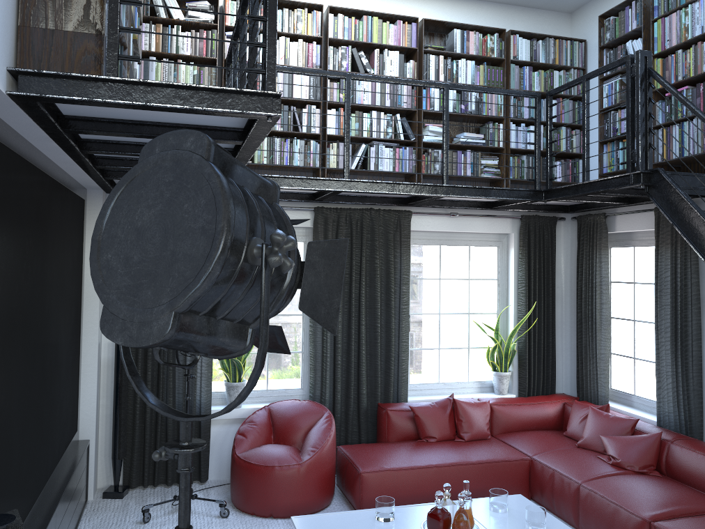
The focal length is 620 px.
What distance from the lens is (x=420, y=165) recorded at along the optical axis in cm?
563

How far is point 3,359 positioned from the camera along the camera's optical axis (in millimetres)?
2618

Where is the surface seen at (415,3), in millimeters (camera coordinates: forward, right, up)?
(5894, 611, 2534)

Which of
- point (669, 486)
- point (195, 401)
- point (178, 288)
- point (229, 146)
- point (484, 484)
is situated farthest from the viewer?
point (195, 401)

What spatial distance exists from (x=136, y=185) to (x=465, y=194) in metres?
4.17

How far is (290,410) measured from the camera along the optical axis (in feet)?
17.0

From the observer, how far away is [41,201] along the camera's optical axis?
3.24 m

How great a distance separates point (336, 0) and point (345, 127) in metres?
1.70

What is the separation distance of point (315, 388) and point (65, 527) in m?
2.25

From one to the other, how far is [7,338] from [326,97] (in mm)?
3472

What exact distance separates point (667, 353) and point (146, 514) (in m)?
4.16

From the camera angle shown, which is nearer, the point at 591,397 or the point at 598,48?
the point at 598,48

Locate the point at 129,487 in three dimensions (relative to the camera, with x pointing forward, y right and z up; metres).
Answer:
(5.07, -1.81, -1.80)

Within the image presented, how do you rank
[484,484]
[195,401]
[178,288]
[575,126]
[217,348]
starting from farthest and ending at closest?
[575,126] → [195,401] → [484,484] → [217,348] → [178,288]

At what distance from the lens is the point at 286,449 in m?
4.79

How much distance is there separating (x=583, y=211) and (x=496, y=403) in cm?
208

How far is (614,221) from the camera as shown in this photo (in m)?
5.74

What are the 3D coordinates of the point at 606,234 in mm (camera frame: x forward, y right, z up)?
(5745, 2365, 280)

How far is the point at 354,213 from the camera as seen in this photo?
5622mm

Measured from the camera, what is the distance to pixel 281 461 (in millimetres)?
4634

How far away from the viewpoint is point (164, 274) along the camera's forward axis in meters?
1.01

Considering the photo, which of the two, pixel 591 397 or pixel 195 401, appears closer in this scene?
pixel 195 401

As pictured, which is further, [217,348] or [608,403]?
[608,403]
